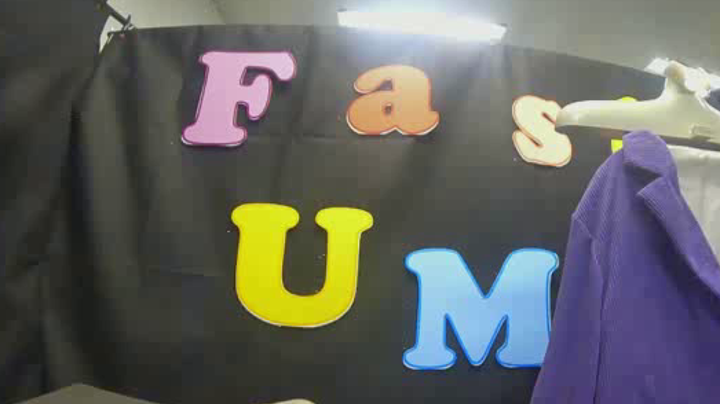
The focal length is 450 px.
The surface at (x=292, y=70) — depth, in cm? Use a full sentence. The surface at (x=292, y=70) has a depth from the camera of 117.0cm.
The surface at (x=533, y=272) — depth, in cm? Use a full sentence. The surface at (x=533, y=272) has a depth from the camera of 98.2cm.
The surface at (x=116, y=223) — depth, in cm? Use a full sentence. The surface at (x=116, y=223) has a depth from the camera of 93.7cm.
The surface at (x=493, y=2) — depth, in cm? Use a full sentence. The surface at (x=493, y=2) has a depth from the camera of 272.0cm.
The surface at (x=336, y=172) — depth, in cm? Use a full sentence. The surface at (x=336, y=172) has a depth from the camera of 109.4cm.
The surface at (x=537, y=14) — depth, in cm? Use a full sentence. The surface at (x=537, y=14) has a depth from the camera of 278.2cm.
